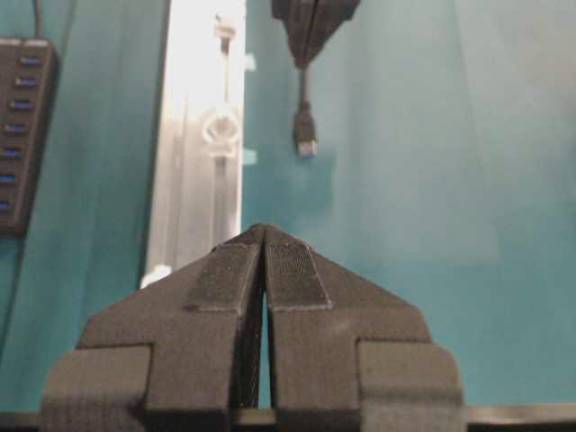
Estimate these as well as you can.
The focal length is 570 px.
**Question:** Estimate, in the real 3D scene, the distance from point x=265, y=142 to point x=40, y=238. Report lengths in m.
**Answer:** roughly 0.18 m

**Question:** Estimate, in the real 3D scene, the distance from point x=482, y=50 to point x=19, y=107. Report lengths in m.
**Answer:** roughly 0.39 m

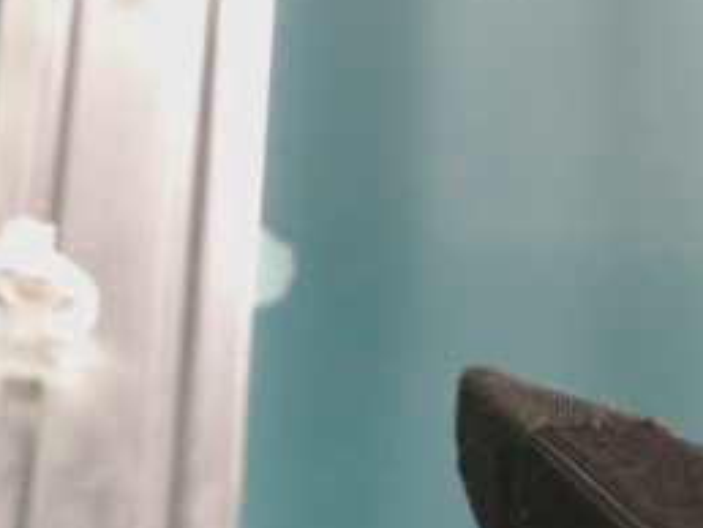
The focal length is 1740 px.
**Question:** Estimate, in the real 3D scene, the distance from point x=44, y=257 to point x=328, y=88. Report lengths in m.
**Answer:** roughly 0.10 m

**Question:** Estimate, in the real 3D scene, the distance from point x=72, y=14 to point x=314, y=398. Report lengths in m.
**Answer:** roughly 0.10 m

